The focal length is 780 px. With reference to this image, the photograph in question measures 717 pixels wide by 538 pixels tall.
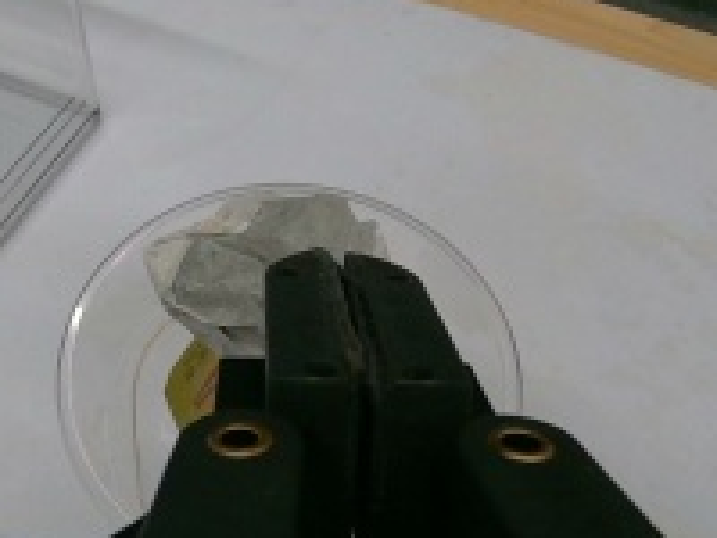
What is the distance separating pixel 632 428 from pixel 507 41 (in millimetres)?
160

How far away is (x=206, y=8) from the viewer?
0.309 meters

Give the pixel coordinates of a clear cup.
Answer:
[105,385]

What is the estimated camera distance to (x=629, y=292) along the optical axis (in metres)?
0.253

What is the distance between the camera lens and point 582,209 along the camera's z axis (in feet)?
0.884

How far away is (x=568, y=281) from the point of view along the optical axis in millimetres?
252

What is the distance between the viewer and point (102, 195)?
0.250 metres

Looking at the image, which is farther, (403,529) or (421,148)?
(421,148)

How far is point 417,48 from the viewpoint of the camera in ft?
1.004

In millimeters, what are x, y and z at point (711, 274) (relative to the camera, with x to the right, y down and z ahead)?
(111, 2, 260)

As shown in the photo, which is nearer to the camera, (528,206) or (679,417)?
(679,417)

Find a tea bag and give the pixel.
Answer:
[231, 274]

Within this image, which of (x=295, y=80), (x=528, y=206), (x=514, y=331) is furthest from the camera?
(x=295, y=80)

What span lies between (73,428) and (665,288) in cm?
18.3

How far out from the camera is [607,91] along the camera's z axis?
0.995 feet

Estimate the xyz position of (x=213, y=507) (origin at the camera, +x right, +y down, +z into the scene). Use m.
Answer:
(-0.012, 0.020, 0.063)

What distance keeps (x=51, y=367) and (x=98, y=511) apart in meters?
0.045

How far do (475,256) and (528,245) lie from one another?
0.73 inches

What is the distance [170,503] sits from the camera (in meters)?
0.063

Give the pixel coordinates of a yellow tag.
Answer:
(191, 381)
